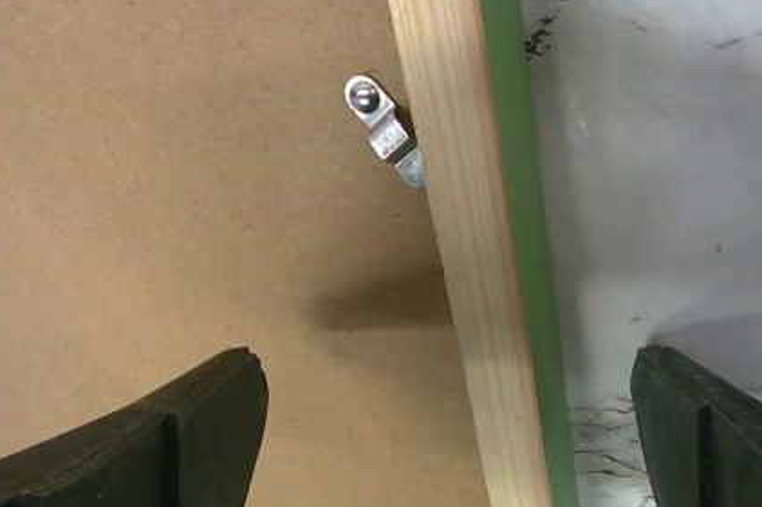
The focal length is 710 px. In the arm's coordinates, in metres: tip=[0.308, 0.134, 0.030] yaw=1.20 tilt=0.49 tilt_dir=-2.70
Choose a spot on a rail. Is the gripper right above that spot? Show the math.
Rail: at (455, 195)
Going straight down, the gripper lands at: (468, 335)
Offset right in the picture ≈ 0.004 m
Offset up in the picture ≈ 0.041 m
Picture right, in the arm's axes = (cos(yaw), sin(yaw)) = (cos(1.20), sin(1.20)) = (0.362, 0.932)
Picture up, in the arm's axes = (-sin(yaw), cos(yaw)) = (-0.932, 0.362)
Move = offset right · picture right + offset up · picture up = 0.004 · (0.362, 0.932) + 0.041 · (-0.932, 0.362) = (-0.037, 0.019) m
Target = tip + move = (0.308, 0.134) + (-0.037, 0.019) = (0.271, 0.153) m
Distance to move = √((-0.037)² + 0.019²) = 0.042 m
Lined up (within 0.02 m)? 0.042 ≥ 0.02, so no
